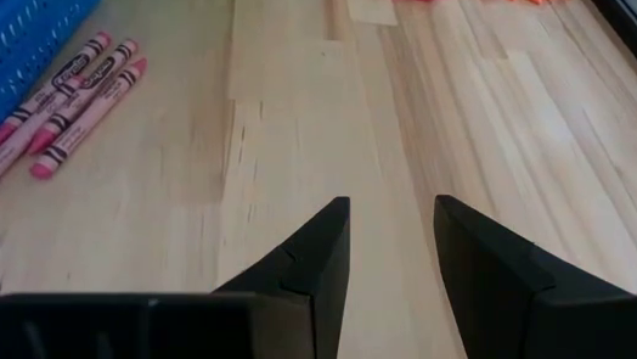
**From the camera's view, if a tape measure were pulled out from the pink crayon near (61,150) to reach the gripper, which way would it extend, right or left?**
right

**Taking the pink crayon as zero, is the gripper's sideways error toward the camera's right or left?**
right

